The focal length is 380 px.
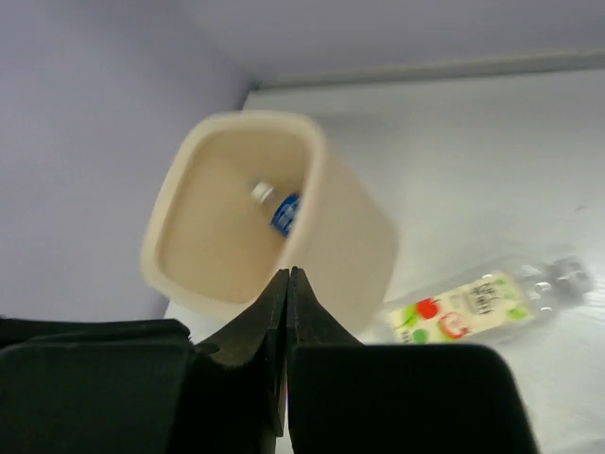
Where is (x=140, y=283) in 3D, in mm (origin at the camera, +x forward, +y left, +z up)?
(729, 321, -105)

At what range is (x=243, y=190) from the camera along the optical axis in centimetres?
50.1

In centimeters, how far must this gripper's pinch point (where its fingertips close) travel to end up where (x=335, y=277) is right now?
23.0

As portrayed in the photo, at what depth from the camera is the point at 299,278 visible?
13.0 centimetres

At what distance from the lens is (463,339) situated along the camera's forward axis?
388 mm

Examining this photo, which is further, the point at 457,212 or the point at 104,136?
the point at 104,136

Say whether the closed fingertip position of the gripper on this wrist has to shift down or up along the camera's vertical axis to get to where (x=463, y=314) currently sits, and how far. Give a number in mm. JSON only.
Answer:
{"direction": "down", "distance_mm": 71}

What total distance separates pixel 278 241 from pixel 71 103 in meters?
0.390

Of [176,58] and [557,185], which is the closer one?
[557,185]

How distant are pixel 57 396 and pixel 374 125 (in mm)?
655

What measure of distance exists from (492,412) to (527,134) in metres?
0.570

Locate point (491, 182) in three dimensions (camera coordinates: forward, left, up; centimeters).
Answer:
(50.5, -25.4, 6.5)

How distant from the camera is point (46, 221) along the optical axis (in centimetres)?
58.0

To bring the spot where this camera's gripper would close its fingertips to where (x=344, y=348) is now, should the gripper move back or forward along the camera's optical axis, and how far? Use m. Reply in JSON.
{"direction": "back", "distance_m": 0.116}

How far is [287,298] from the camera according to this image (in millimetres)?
110

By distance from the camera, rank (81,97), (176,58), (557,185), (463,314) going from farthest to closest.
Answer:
(176,58)
(81,97)
(557,185)
(463,314)

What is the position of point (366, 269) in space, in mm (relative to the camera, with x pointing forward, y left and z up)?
(444, -73, -47)

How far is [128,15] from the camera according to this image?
62.0cm

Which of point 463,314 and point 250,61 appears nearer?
point 463,314

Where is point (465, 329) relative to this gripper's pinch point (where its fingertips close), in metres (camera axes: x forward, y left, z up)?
(0.240, -0.174, -0.085)

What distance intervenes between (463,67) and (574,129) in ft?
0.629

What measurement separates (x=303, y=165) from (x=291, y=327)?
35.1 cm

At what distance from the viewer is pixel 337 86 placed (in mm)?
717

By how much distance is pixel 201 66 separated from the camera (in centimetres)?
75.0

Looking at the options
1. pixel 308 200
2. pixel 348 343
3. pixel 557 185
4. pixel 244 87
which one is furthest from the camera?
pixel 244 87

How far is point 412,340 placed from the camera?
1.355ft

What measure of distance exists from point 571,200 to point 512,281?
0.153m
